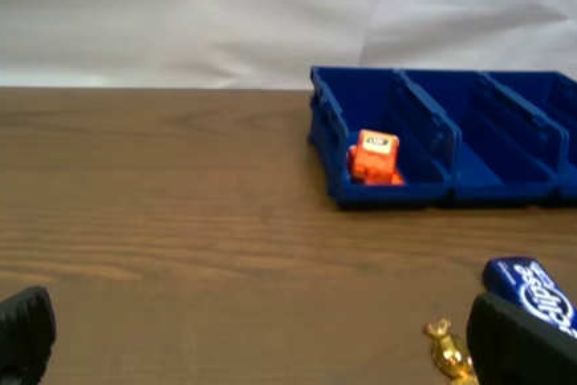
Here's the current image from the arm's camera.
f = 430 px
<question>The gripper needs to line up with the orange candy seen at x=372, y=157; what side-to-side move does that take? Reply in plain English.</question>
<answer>Taken left-right from the claw, the orange candy seen at x=372, y=157 is located 9.0cm right.</answer>
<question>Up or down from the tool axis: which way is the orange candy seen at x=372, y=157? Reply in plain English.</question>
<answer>To aim directly at the orange candy seen at x=372, y=157, the end effector must shift, in its own frame, down.</answer>
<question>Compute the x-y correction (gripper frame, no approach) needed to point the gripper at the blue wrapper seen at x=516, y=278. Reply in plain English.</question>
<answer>To center the blue wrapper seen at x=516, y=278 on the tool axis, the gripper moves 17.6cm right and 13.5cm down.</answer>
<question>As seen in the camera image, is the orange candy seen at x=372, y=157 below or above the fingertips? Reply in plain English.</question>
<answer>In the camera image, the orange candy seen at x=372, y=157 is above the fingertips.</answer>
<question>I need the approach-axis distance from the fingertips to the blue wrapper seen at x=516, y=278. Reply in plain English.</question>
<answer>Only counting the approach direction, the blue wrapper seen at x=516, y=278 is forward of the fingertip plane by 17.2cm.</answer>
